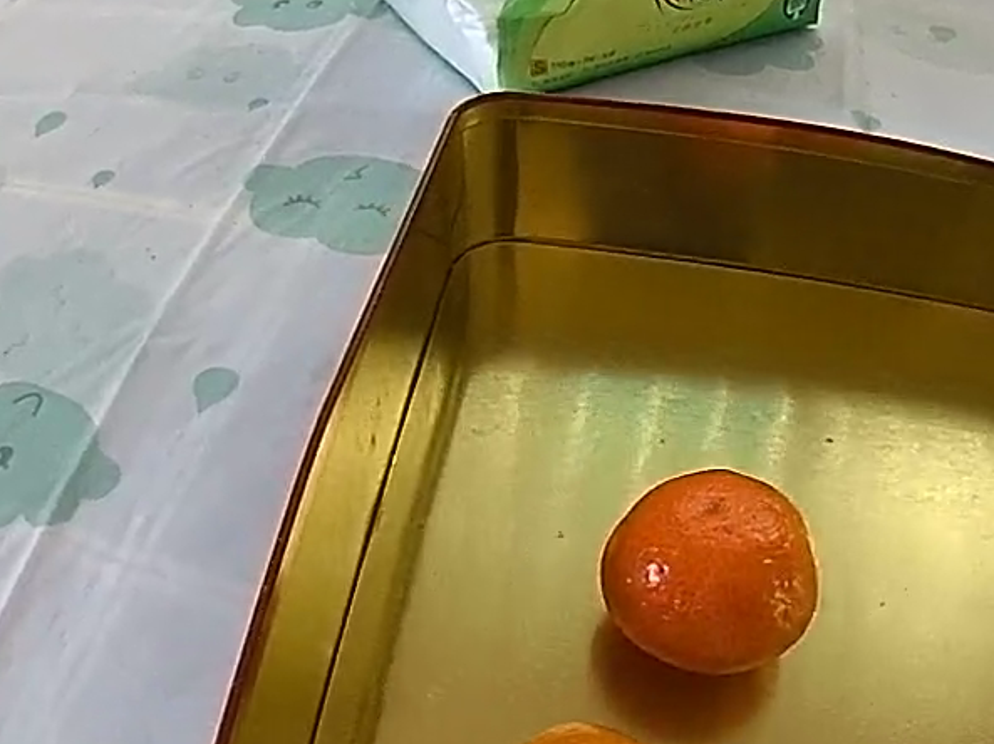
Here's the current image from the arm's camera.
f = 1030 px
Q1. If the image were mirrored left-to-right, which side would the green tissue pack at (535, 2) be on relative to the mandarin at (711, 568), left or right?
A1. right

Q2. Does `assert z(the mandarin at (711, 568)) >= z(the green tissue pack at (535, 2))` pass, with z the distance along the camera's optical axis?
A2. no

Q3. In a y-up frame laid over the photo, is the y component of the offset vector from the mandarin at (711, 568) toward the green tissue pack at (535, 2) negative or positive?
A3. positive

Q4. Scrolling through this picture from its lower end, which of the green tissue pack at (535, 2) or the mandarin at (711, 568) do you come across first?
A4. the mandarin

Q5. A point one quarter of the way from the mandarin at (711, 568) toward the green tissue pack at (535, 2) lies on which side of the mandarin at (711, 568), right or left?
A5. left

